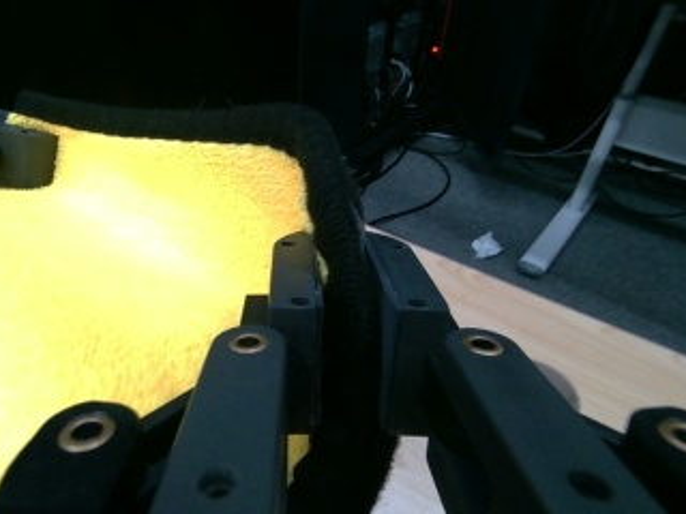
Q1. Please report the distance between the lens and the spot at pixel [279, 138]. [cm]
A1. 12.1

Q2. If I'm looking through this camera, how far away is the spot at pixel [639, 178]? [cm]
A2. 169.1

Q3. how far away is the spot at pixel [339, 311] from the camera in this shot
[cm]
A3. 9.1

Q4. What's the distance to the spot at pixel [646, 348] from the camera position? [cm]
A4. 33.1

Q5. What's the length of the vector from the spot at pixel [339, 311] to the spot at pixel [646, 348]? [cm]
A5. 31.9

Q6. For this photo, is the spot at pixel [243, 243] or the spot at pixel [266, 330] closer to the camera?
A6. spot at pixel [266, 330]

